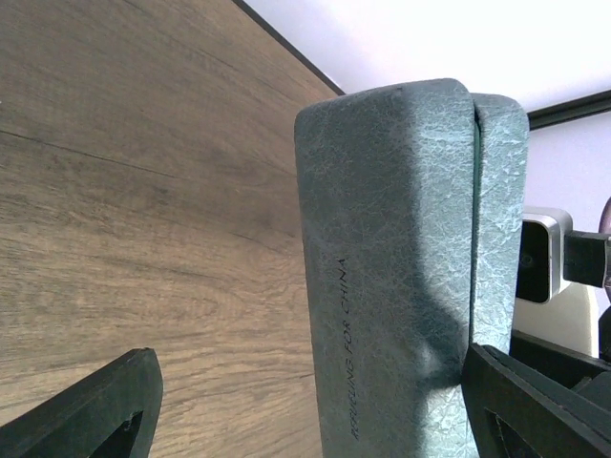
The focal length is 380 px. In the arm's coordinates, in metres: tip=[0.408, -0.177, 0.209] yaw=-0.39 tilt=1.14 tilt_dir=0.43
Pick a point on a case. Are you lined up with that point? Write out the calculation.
Case: pixel (401, 267)
Going straight down, the gripper lands at: (11, 355)
Offset right in the image ≈ 0.001 m
Offset up in the image ≈ 0.023 m
Image right, in the arm's axes = (cos(yaw), sin(yaw)) = (cos(-0.39), sin(-0.39)) = (0.925, -0.380)
Image up, in the arm's axes = (-sin(yaw), cos(yaw)) = (0.380, 0.925)
Move = offset right × image right + offset up × image up = 0.001 × (0.925, -0.380) + 0.023 × (0.380, 0.925) = (0.010, 0.021) m
New position = tip + move = (0.408, -0.177) + (0.010, 0.021) = (0.418, -0.156) m
Length of the move = √(0.010² + 0.021²) = 0.023 m
Lined up (within 0.02 m)? 0.023 ≥ 0.02, so no
